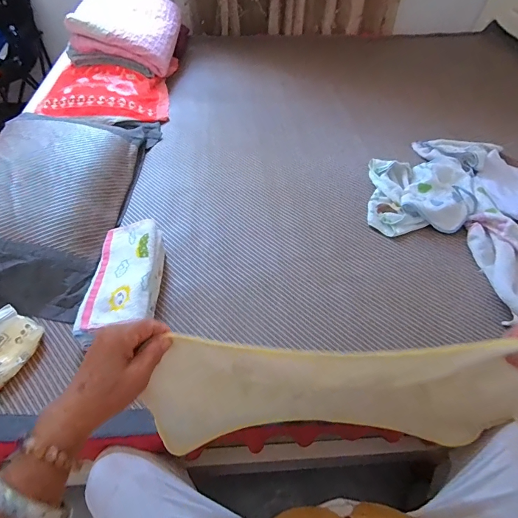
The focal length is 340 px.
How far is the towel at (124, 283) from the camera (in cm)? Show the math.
Edges: (134, 222), (87, 347)
Real span ≈ 26.8 cm
Apparent span = √((134 − 87)² + (347 − 222)²) = 134 px
Depth = focal length × real span ÷ apparent span = 340 × 26.8 ÷ 134 = 68.0 cm
